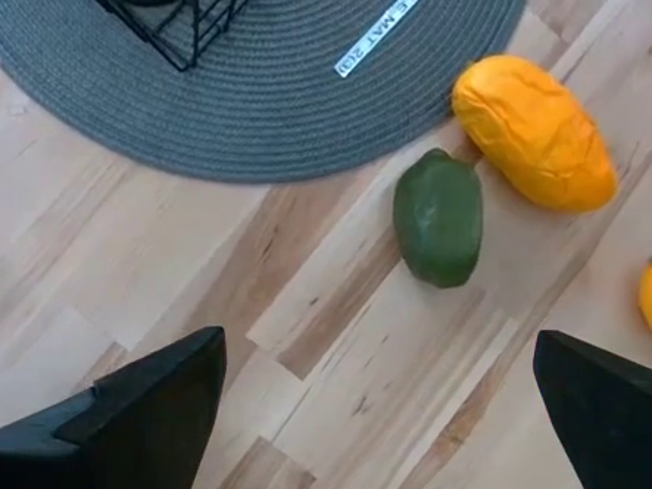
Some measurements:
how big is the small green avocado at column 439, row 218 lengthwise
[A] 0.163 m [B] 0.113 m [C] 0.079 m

[C] 0.079 m

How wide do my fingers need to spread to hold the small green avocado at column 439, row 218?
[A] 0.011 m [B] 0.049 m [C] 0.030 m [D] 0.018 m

[B] 0.049 m

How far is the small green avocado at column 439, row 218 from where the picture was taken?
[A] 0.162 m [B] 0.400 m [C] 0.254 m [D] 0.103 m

[C] 0.254 m

